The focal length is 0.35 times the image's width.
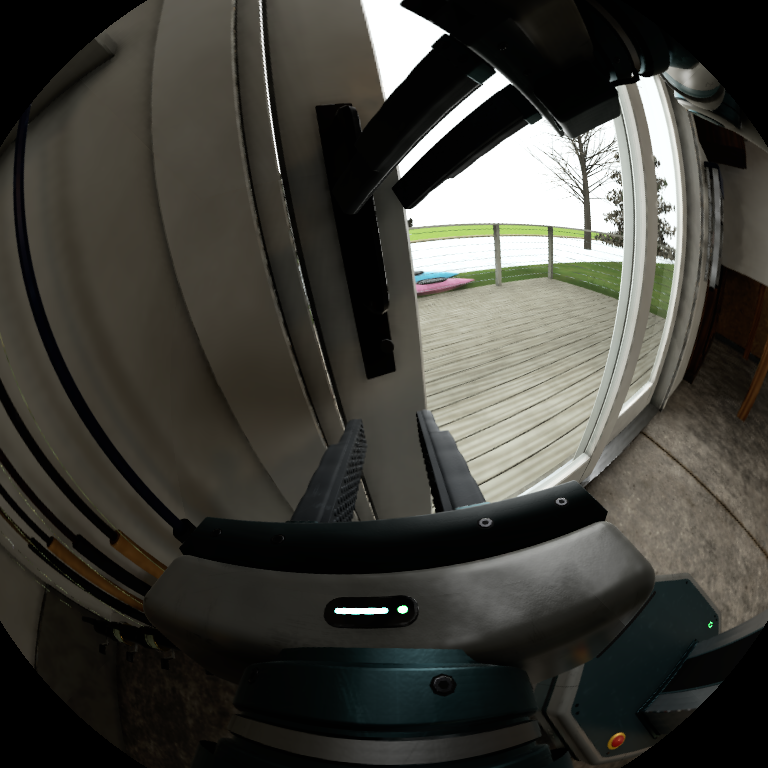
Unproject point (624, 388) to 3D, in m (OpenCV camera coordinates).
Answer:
(0.788, 0.015, 0.645)

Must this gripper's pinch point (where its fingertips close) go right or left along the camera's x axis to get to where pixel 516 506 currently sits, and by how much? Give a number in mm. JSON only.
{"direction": "right", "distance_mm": 32}

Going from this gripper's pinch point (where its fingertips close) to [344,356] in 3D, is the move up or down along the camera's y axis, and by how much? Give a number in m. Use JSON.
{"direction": "up", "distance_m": 0.064}

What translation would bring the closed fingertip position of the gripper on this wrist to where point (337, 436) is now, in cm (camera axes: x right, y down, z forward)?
(-5.8, 2.5, 9.8)

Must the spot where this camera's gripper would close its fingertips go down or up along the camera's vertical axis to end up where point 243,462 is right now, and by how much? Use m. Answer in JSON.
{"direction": "down", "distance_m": 0.056}

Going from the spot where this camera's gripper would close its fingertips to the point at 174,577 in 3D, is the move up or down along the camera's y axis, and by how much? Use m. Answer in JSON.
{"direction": "down", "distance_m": 0.018}

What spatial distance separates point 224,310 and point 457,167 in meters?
0.20

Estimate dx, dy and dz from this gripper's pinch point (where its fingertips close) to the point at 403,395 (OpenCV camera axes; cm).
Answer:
(1.9, -2.0, 13.4)

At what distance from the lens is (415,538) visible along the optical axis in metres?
0.06

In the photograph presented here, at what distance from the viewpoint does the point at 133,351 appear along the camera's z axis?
0.18m

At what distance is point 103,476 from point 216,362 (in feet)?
0.90

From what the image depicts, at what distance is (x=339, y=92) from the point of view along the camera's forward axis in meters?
0.15

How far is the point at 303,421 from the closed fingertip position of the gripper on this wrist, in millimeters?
100

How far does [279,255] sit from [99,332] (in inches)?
7.84

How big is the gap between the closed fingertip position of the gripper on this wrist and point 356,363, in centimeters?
11.3

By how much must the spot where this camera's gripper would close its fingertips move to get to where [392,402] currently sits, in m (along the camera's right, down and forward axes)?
(0.005, -0.012, 0.133)

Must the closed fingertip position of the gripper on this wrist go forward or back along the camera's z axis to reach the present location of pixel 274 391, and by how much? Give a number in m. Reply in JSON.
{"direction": "forward", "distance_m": 0.028}

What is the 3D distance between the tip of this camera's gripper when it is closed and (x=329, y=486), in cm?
9.8

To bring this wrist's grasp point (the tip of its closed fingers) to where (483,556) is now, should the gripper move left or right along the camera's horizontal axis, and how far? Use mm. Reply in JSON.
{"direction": "right", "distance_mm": 18}

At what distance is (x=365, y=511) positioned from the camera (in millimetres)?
390
